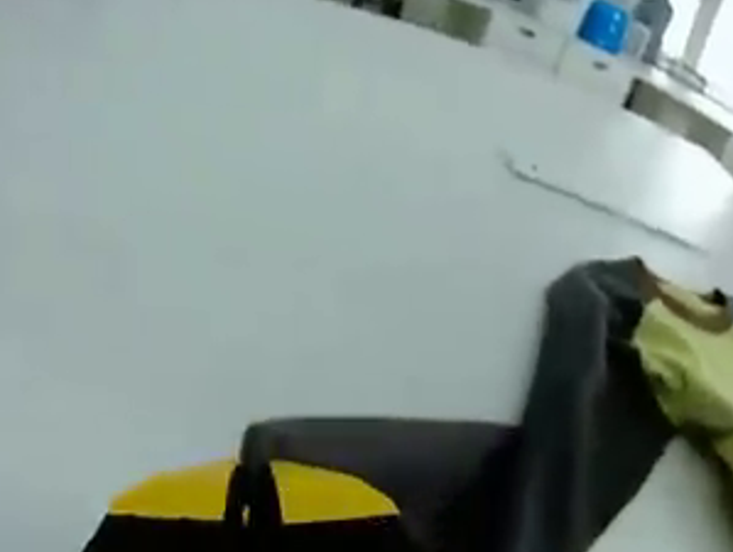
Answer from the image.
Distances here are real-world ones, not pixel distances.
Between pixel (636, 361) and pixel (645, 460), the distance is 6.8 cm.
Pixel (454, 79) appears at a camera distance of 69.4 cm.
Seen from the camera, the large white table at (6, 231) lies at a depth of 23.0 cm.
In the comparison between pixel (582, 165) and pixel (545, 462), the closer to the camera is pixel (545, 462).
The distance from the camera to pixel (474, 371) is 26.2 cm.
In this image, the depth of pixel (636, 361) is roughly 29.2 cm.
